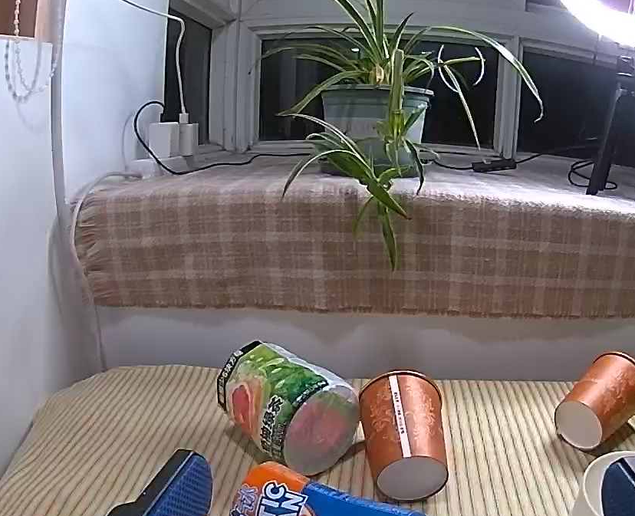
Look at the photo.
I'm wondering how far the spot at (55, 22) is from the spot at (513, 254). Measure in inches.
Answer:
~23.3 inches.
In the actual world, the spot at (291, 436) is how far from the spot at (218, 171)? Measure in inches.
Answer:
~17.5 inches.
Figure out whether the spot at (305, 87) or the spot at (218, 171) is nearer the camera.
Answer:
The spot at (218, 171).
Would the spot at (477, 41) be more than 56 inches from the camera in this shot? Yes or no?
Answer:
No.
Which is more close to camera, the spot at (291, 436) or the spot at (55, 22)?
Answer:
The spot at (291, 436).
